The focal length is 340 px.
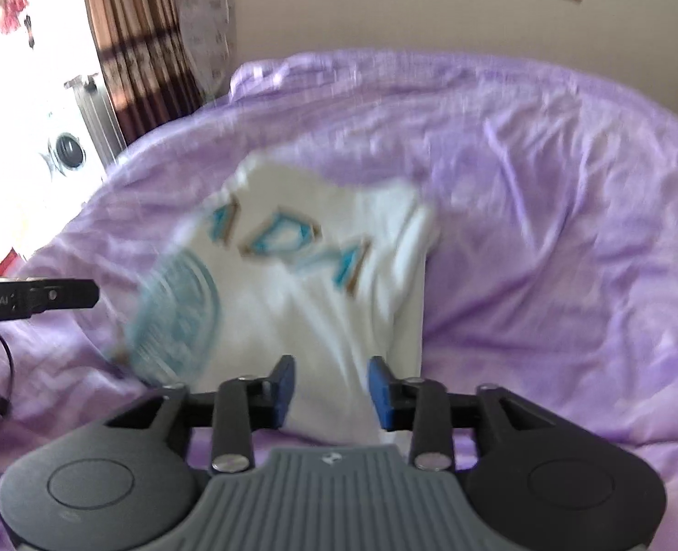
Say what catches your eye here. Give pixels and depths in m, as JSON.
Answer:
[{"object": "bedspread", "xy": [567, 249], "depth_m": 0.311}, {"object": "brown curtain", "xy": [140, 56], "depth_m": 1.191}]

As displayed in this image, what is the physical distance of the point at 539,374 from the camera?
0.214 m

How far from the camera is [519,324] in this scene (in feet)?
0.821

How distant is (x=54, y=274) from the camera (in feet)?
1.015

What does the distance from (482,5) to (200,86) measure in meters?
1.642

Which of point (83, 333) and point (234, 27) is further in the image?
point (234, 27)

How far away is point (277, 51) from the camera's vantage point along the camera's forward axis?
1690 mm

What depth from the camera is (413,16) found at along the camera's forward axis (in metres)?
1.400

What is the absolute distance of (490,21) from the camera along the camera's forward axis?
1292mm

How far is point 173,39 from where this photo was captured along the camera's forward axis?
1.430m

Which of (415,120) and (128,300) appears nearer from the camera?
(128,300)

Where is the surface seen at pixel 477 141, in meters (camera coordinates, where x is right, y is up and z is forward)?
(0.213, 0.206, 0.472)

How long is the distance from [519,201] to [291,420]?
34.7 centimetres

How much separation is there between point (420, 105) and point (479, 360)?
21.00 inches

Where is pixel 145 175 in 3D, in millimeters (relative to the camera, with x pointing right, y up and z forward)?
(-313, 164, 480)

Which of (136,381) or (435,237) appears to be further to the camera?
(435,237)

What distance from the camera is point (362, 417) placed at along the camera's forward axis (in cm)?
19.7

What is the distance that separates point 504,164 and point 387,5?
5.234 ft
